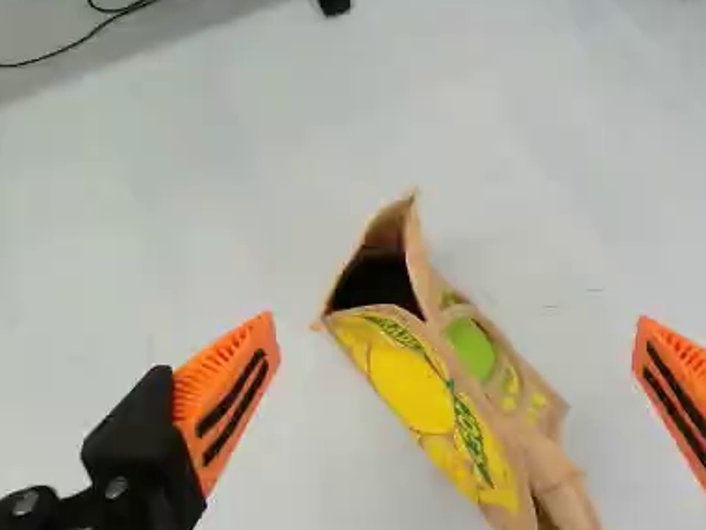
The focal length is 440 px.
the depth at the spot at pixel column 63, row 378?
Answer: 36.7 in
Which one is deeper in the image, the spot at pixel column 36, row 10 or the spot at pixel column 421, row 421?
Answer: the spot at pixel column 36, row 10
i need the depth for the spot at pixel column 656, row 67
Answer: 32.5 in
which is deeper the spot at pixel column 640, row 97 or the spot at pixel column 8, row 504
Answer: the spot at pixel column 640, row 97
